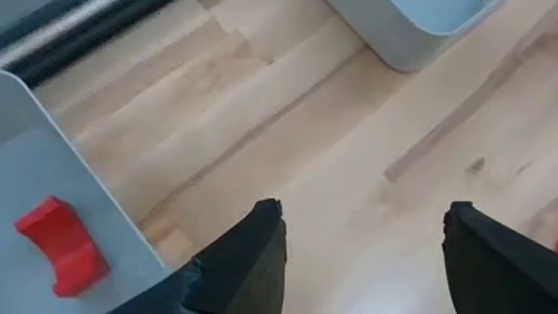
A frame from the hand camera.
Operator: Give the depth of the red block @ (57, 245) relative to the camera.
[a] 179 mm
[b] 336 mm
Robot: b
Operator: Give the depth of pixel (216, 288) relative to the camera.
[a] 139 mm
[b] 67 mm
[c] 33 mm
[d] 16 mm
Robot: b
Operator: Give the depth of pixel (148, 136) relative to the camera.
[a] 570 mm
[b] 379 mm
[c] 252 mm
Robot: b
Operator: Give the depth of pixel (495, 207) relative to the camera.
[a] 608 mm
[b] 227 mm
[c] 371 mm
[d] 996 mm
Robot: c
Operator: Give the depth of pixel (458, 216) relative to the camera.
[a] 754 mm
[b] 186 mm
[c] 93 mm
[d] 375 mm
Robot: c
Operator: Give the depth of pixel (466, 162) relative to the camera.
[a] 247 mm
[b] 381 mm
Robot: b
